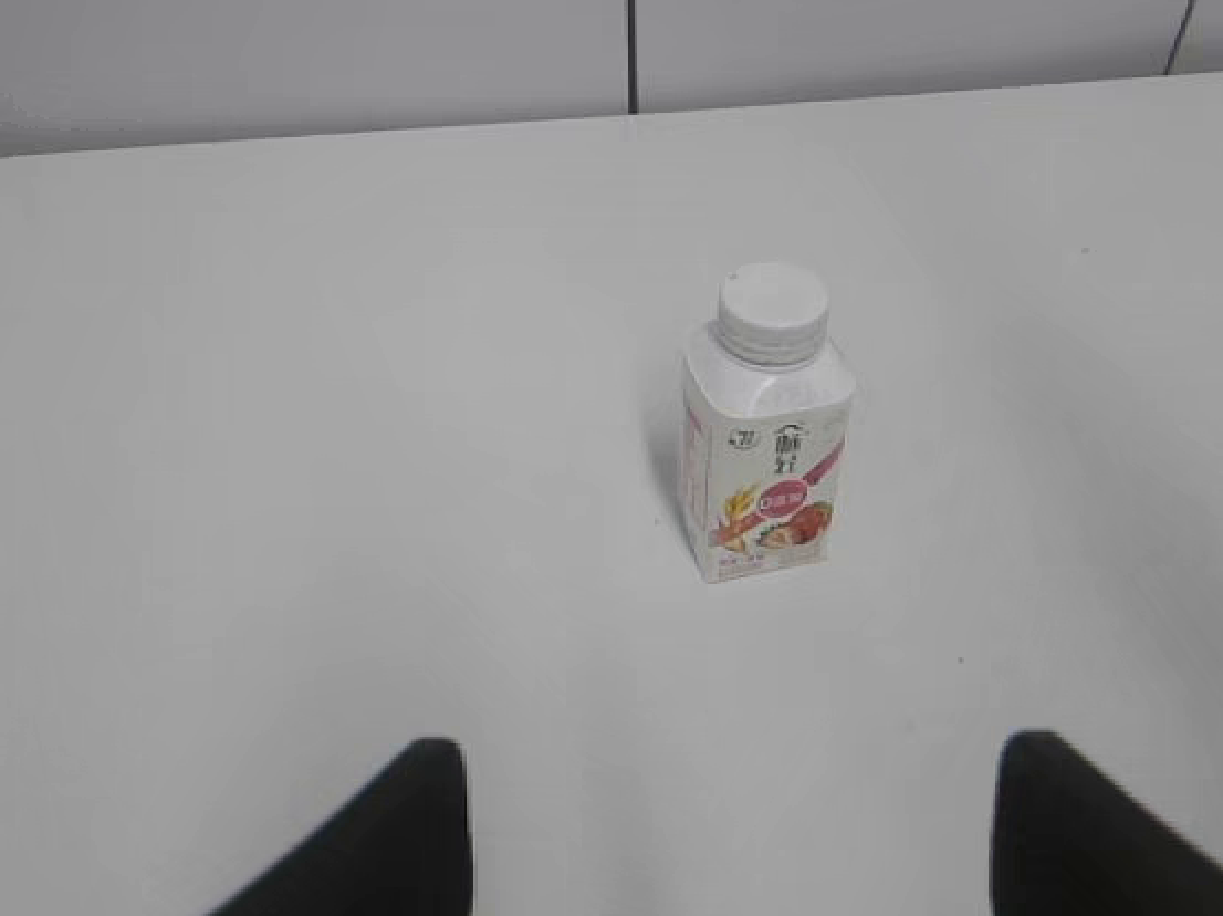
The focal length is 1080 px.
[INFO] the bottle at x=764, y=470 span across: 5.7cm
